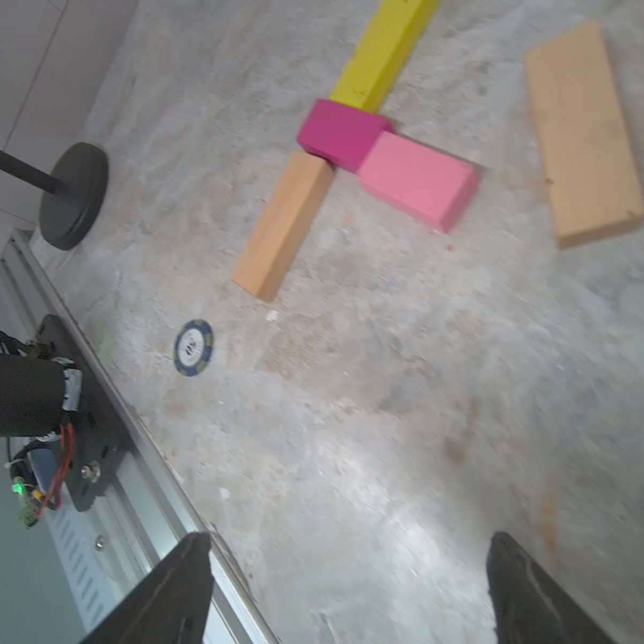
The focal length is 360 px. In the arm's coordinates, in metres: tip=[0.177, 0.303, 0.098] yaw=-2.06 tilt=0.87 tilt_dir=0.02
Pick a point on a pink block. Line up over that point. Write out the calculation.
Pink block: at (340, 130)
Where the gripper would land: (438, 503)
Offset right in the picture ~ -0.041 m
Offset up in the picture ~ 0.197 m
Picture right, in the arm's axes = (cos(yaw), sin(yaw)) = (cos(-2.06), sin(-2.06)) = (-0.470, -0.883)
Picture up, in the arm's axes = (-sin(yaw), cos(yaw)) = (0.883, -0.470)
Move = offset right * picture right + offset up * picture up = -0.041 * (-0.470, -0.883) + 0.197 * (0.883, -0.470) = (0.193, -0.056) m
Goal = tip + move = (0.177, 0.303) + (0.193, -0.056) = (0.370, 0.247) m
Distance to move = sqrt(0.193**2 + (-0.056)**2) = 0.201 m
Already lined up (within 0.02 m)? 0.201 >= 0.02, so no
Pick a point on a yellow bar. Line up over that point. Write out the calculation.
Yellow bar: at (394, 30)
Where the gripper would land: (438, 503)
Offset right in the picture ~ -0.004 m
Offset up in the picture ~ 0.245 m
Picture right, in the arm's axes = (cos(yaw), sin(yaw)) = (cos(-2.06), sin(-2.06)) = (-0.470, -0.883)
Picture up, in the arm's axes = (-sin(yaw), cos(yaw)) = (0.883, -0.470)
Move = offset right * picture right + offset up * picture up = -0.004 * (-0.470, -0.883) + 0.245 * (0.883, -0.470) = (0.218, -0.112) m
Goal = tip + move = (0.177, 0.303) + (0.218, -0.112) = (0.395, 0.191) m
Distance to move = sqrt(0.218**2 + (-0.112)**2) = 0.245 m
Already lined up (within 0.02 m)? 0.245 >= 0.02, so no
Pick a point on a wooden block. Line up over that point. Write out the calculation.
Wooden block: at (598, 206)
Where the gripper would land: (438, 503)
Offset right in the picture ~ 0.077 m
Offset up in the picture ~ 0.111 m
Picture right, in the arm's axes = (cos(yaw), sin(yaw)) = (cos(-2.06), sin(-2.06)) = (-0.470, -0.883)
Picture up, in the arm's axes = (-sin(yaw), cos(yaw)) = (0.883, -0.470)
Move = offset right * picture right + offset up * picture up = 0.077 * (-0.470, -0.883) + 0.111 * (0.883, -0.470) = (0.062, -0.120) m
Goal = tip + move = (0.177, 0.303) + (0.062, -0.120) = (0.239, 0.183) m
Distance to move = sqrt(0.062**2 + (-0.120)**2) = 0.135 m
Already lined up (within 0.02 m)? 0.135 >= 0.02, so no
